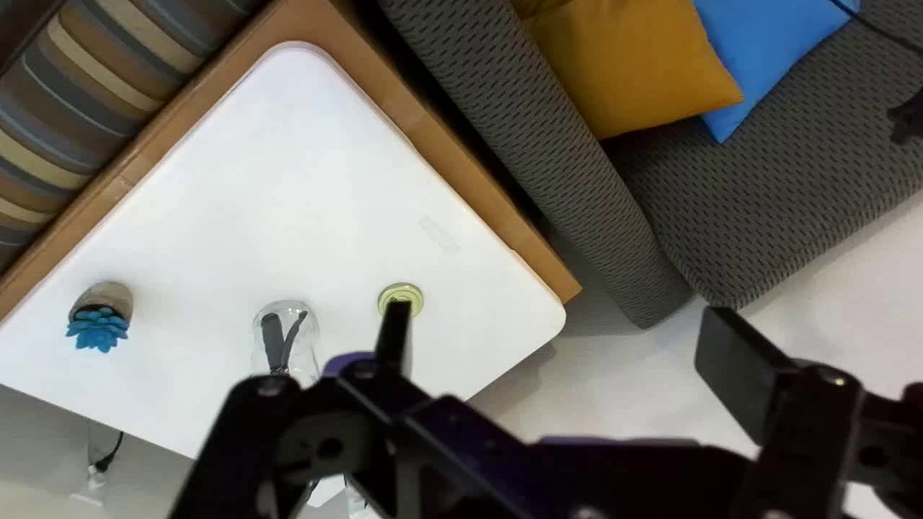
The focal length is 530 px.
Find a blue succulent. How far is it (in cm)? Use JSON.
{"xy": [97, 326], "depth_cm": 59.3}
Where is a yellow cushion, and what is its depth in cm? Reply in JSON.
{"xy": [645, 78], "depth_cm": 75.5}
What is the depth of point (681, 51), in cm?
73.7
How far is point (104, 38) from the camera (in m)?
0.545
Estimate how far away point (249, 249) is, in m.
0.663
